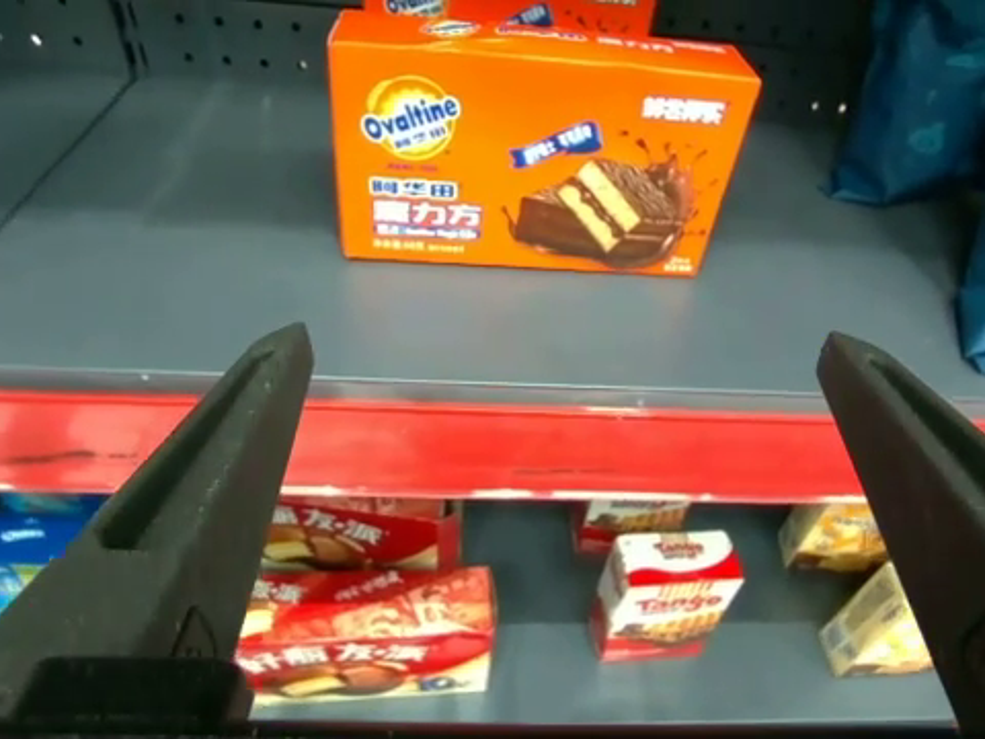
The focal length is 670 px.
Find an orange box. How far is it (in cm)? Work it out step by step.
Position in the image: (536, 142)
Opposite edges: (336, 134), (735, 156)
Span in pixels = √((735 - 336)² + (156 - 134)²) = 400 px
Physical span ≈ 17.3 cm
Distance = focal length · physical span / span in pixels = 670 · 17.3 / 400 = 29.0 cm
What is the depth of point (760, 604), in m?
0.658
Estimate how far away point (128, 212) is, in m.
0.342
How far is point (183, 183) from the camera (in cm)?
36.7
